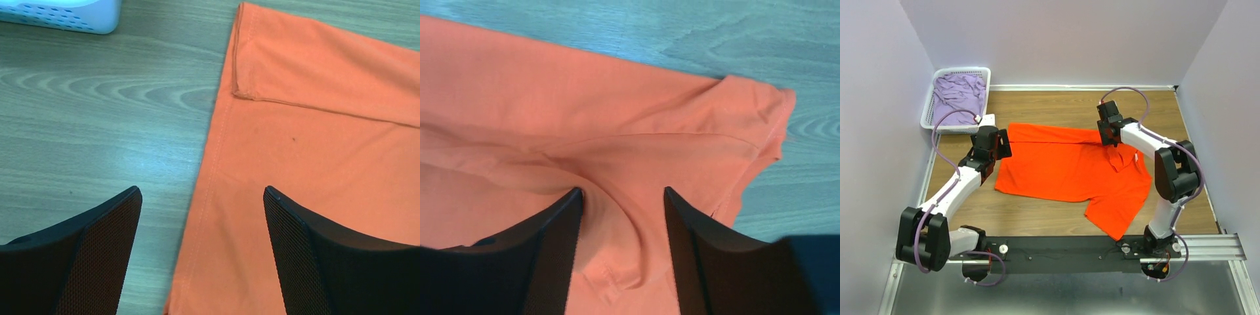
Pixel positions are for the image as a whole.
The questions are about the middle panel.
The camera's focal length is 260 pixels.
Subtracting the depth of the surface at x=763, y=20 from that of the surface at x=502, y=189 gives -1.2 inches.
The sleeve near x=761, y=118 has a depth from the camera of 8.0 inches.
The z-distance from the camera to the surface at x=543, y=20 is 6.3 inches.
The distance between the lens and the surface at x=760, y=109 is 8.1 inches.
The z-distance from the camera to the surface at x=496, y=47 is 6.1 inches.
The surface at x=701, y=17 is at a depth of 7.5 inches.
